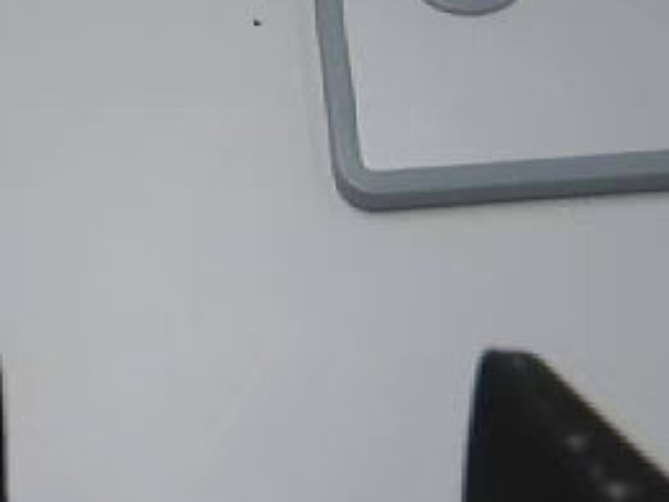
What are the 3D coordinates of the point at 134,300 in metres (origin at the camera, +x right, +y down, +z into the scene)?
(-0.057, 0.015, 0.361)

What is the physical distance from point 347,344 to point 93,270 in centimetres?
7.6

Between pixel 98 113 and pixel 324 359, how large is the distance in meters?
0.103

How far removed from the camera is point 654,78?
38.2cm

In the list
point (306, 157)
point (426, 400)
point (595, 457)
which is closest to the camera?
point (595, 457)

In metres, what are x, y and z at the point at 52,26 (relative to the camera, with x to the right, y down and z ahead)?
(-0.090, -0.071, 0.392)

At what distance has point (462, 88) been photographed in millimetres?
381

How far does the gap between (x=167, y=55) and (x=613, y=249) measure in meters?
0.145

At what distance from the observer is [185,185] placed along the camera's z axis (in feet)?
1.225

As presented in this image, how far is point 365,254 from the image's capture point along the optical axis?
14.45 inches

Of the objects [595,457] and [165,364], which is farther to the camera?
[165,364]

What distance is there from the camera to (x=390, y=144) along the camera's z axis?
0.374 metres

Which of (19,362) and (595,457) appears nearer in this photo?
(595,457)

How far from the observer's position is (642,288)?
36.4cm

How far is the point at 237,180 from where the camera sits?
1.228 ft

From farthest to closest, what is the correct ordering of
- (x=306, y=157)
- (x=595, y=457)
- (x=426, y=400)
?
(x=306, y=157) → (x=426, y=400) → (x=595, y=457)

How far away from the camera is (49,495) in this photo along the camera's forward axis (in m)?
0.343

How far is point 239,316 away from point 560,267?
0.091 m

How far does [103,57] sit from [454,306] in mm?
133

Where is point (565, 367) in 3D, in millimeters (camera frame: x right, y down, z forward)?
(62, 31, 356)

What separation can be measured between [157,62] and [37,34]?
41mm

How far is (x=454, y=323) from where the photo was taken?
360 millimetres
